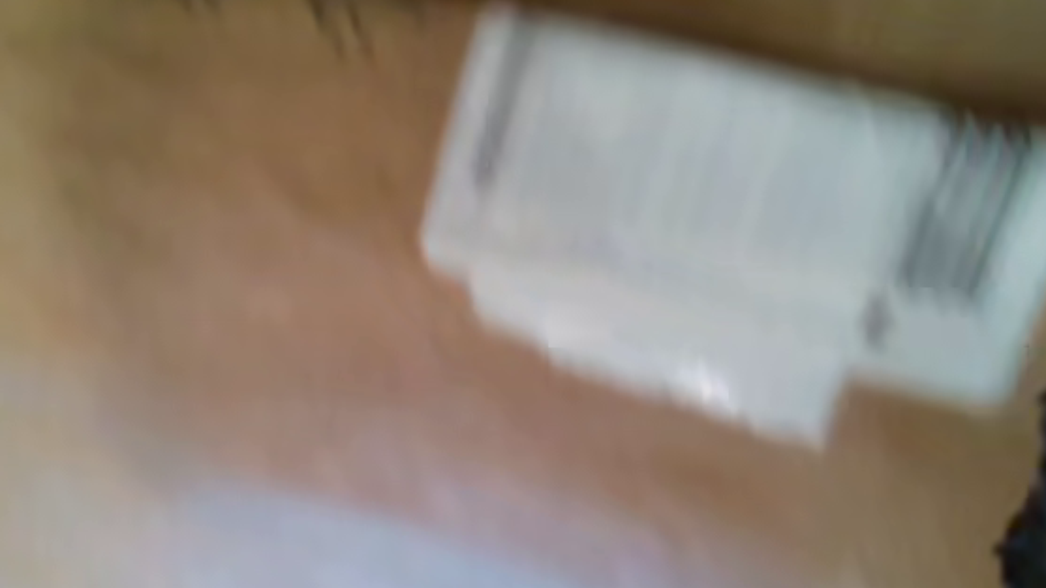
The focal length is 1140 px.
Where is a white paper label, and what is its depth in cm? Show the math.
Position in the image: (733, 226)
Edges: (437, 173), (1042, 310)
Size in pixels = sqrt((1042 - 437)**2 + (310 - 173)**2) = 620 px
True size ~ 7.7 cm
Distance = focal length * true size / size in pixels = 1140 * 7.7 / 620 = 14.2 cm
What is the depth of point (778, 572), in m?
0.164
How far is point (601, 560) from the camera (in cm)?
16.9
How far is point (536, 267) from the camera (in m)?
0.152
